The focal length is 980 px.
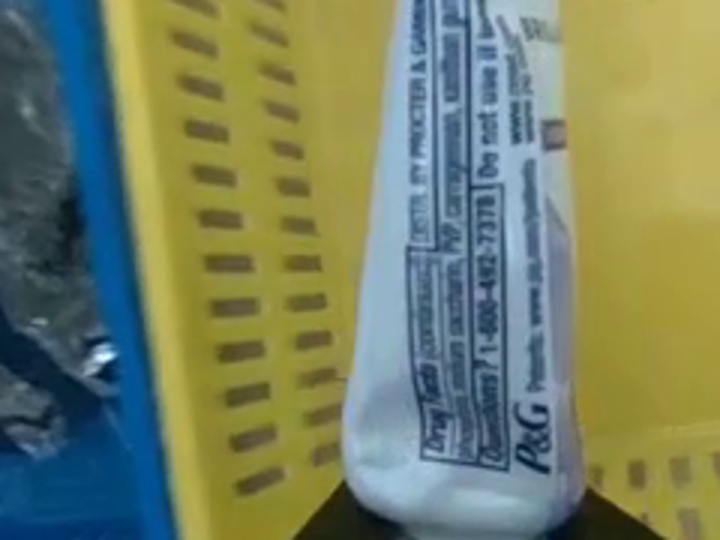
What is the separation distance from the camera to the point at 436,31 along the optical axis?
8.8 cm

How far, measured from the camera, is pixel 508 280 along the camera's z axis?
0.09 m

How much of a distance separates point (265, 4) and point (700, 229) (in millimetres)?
88

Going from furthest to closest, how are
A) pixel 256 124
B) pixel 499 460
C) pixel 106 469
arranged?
pixel 106 469 → pixel 256 124 → pixel 499 460

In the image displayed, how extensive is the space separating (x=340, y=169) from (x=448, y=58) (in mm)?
102

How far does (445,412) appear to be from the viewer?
8.6 centimetres

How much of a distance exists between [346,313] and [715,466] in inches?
2.88

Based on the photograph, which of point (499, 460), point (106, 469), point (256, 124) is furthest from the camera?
point (106, 469)

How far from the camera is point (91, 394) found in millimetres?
187

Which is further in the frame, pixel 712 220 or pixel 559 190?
pixel 712 220

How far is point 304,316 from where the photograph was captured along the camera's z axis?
177mm

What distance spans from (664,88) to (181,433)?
0.341ft

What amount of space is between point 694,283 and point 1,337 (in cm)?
13.0

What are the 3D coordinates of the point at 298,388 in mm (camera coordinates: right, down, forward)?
(-11, 21, 170)

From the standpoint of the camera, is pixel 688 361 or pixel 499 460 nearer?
pixel 499 460

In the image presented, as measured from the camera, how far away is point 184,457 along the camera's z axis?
13.9cm

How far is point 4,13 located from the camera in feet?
0.59

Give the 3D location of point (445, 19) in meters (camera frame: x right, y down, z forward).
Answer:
(0.008, -0.022, 0.088)

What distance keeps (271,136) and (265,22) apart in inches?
0.85

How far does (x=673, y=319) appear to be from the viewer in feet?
0.57

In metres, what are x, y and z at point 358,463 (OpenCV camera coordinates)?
(0.000, 0.018, 0.088)

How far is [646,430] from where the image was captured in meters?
0.17
